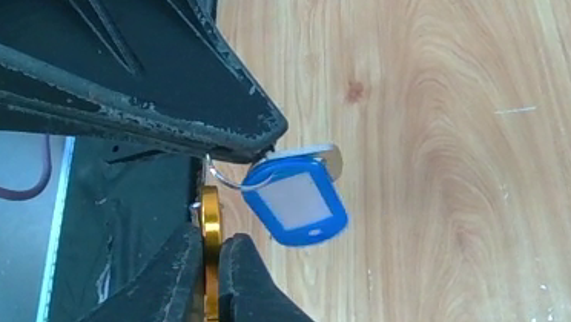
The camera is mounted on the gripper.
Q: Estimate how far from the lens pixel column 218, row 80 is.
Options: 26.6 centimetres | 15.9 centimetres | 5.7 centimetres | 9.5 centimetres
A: 15.9 centimetres
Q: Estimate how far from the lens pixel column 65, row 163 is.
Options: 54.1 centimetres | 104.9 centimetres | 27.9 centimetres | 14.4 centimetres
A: 54.1 centimetres
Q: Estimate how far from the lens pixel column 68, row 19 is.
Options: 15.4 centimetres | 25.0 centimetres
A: 15.4 centimetres
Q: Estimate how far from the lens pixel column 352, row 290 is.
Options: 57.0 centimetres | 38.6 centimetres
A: 38.6 centimetres
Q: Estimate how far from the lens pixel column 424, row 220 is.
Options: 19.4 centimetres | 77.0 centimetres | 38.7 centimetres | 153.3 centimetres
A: 38.7 centimetres
